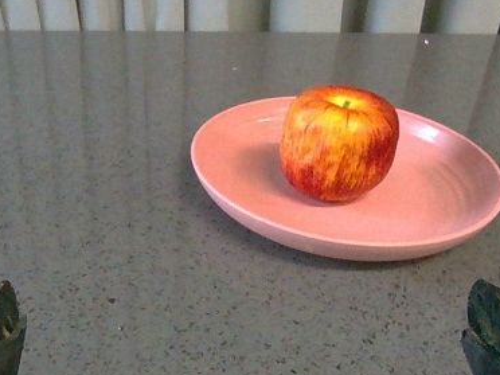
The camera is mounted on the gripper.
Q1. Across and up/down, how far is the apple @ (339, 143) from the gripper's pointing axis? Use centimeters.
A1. Right by 7.8 centimeters, down by 6.6 centimeters

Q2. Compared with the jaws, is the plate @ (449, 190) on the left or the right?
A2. Right

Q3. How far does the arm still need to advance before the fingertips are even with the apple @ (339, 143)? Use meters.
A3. About 0.194 meters

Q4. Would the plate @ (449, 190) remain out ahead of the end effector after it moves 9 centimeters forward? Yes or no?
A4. Yes

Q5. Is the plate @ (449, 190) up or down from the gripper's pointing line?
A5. Down

